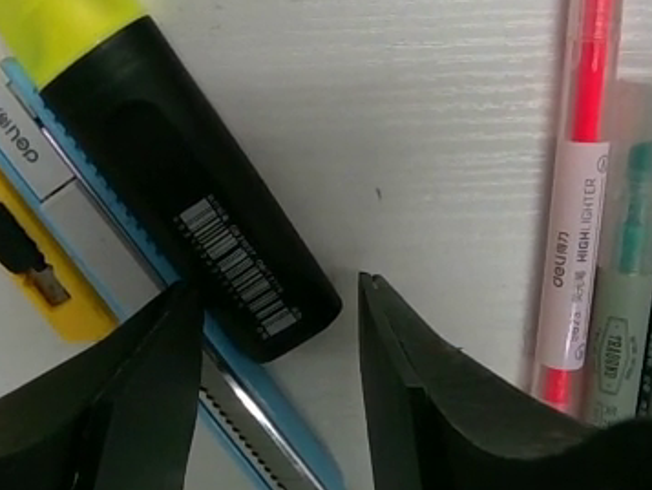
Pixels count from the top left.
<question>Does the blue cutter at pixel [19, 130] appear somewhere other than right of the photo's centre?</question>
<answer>Yes.</answer>
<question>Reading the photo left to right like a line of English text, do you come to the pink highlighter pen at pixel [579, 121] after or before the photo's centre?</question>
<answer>After.</answer>
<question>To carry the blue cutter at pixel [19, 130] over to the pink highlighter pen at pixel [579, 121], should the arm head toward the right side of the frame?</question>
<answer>Yes.</answer>
